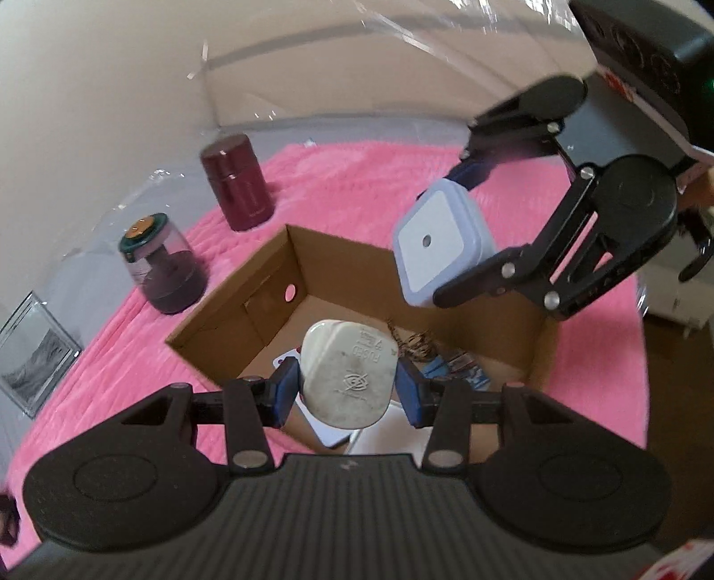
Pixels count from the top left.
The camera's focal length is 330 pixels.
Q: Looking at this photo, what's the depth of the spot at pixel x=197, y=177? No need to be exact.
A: 978 mm
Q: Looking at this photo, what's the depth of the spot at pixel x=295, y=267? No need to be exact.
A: 455 mm
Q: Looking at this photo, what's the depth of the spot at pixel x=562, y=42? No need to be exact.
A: 592 mm
